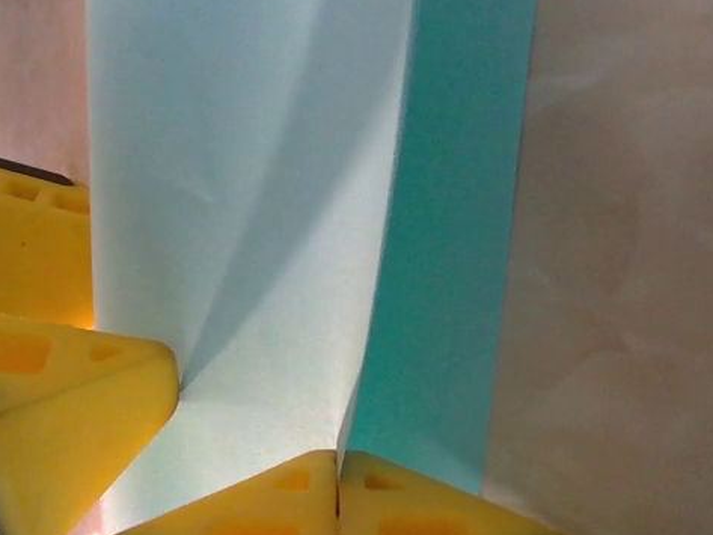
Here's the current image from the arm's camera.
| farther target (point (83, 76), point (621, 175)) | point (83, 76) |
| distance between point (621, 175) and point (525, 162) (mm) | 13 |
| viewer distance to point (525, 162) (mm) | 84 |
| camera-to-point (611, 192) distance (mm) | 77 |
